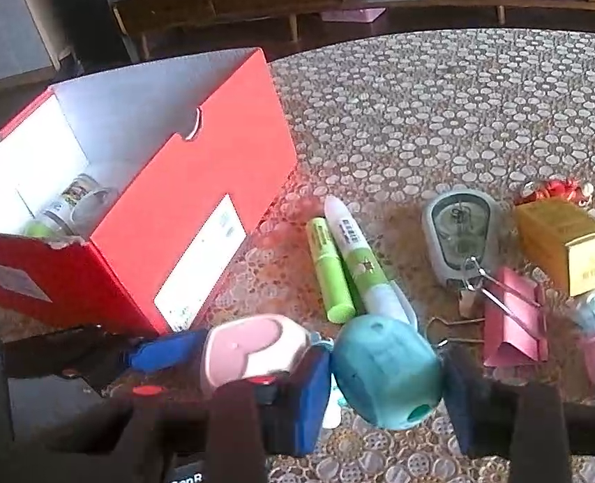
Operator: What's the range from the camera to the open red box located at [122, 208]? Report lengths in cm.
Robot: 27.3 cm
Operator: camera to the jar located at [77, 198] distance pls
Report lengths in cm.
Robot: 43.7 cm
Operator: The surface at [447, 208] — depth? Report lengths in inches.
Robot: 13.0 in
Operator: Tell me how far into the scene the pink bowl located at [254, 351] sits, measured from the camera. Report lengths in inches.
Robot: 11.0 in
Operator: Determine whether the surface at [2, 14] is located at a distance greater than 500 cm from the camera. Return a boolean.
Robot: false
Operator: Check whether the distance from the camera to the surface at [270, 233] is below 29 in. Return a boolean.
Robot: true
